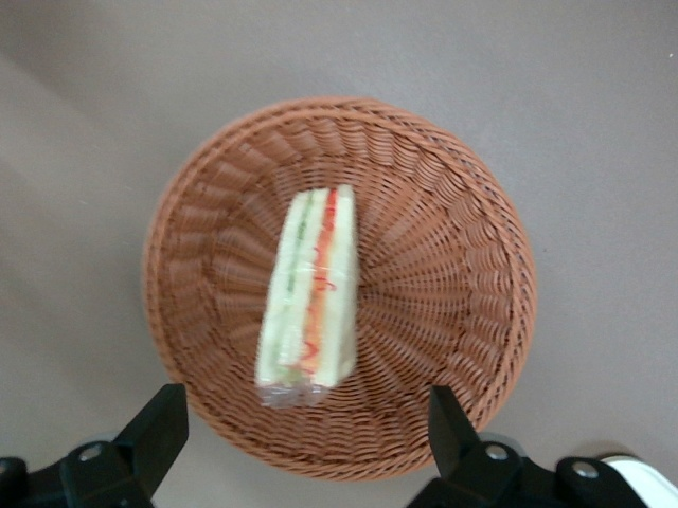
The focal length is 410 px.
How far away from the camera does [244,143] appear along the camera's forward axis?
0.976ft

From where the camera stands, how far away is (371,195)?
324 mm

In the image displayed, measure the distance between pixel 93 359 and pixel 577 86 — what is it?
48.7 centimetres

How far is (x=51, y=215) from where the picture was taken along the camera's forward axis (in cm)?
38.0

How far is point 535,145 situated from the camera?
312 millimetres

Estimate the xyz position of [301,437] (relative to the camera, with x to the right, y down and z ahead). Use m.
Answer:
(-0.034, 0.151, 0.348)

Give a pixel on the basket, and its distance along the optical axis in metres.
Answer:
(445,254), 0.325 metres

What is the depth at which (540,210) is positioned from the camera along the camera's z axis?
1.049 feet

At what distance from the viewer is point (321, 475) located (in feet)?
1.080

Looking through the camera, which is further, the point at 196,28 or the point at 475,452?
the point at 196,28

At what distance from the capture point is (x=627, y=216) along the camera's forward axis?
312 millimetres

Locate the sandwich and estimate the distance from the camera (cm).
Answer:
[313, 291], 25.6 cm

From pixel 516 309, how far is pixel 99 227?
1.186 ft

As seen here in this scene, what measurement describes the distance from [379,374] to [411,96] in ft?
0.743

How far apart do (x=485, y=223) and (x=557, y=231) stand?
0.260 ft

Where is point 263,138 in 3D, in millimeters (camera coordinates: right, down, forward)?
(-57, -88, 297)

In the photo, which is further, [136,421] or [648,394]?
[648,394]

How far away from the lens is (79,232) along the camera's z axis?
38.0 centimetres
